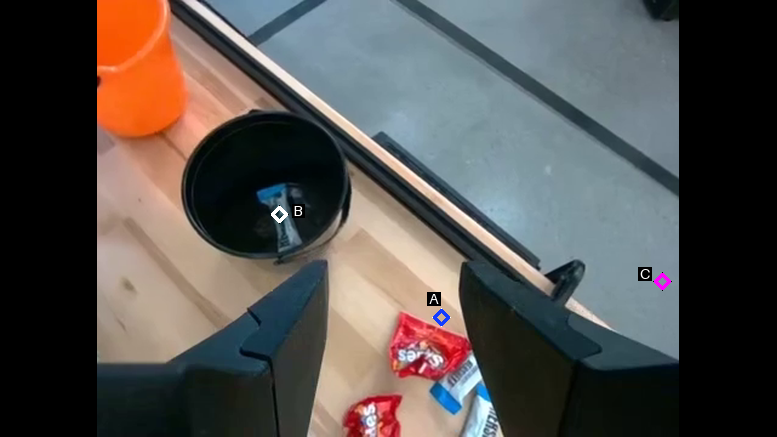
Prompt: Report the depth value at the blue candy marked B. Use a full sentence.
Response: Along the camera's viewing axis, the blue candy marked B is 42.7 cm out.

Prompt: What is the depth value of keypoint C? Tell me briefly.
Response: The depth of keypoint C is 135.8 cm.

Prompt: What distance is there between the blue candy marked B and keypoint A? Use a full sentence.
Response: The segment joining the blue candy marked B and keypoint A has a length of 20.7 cm.

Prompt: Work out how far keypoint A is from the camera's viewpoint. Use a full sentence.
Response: From where the picture was taken, keypoint A is about 42.2 cm away.

